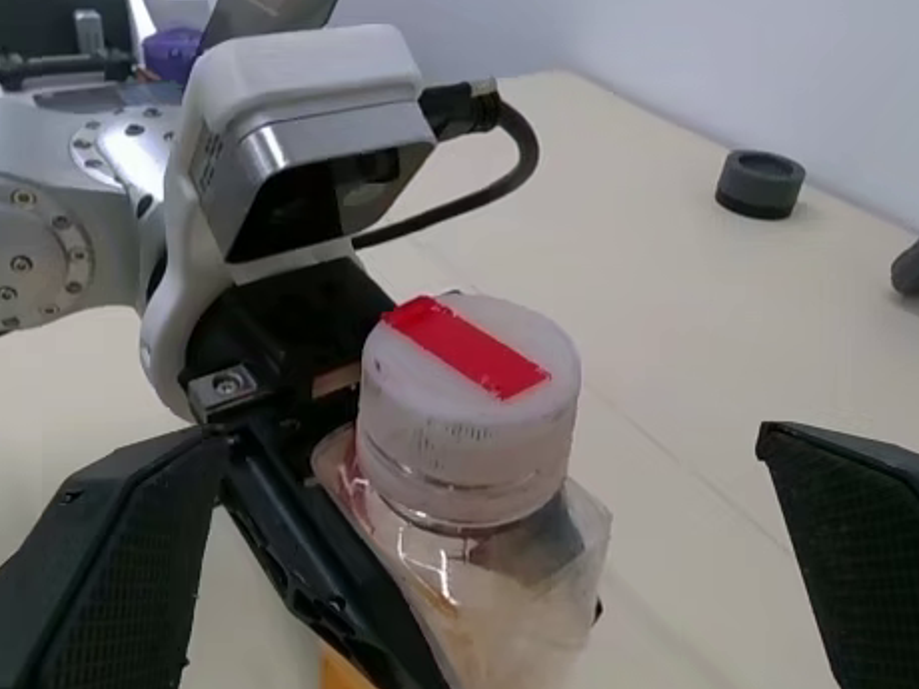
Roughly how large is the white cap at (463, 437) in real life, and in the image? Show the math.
Real size ≈ 4.5 cm
Edges: (453, 521), (481, 295)
Size in the image = sqrt((481 - 453)^2 + (521 - 295)^2) = 228 px
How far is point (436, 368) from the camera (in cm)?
14.2
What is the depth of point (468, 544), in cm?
14.6
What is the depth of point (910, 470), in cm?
7.7
